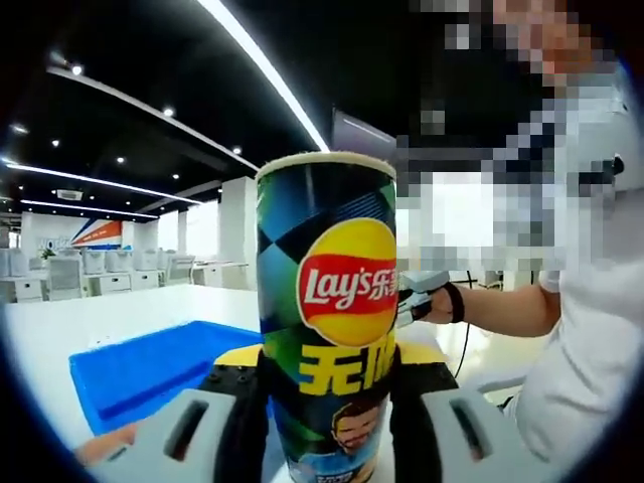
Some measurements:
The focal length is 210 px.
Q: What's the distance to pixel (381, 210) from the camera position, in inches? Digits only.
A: 2.9
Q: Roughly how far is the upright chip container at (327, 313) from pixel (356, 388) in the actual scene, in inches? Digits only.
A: 1.4
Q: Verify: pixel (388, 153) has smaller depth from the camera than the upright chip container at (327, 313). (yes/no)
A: no
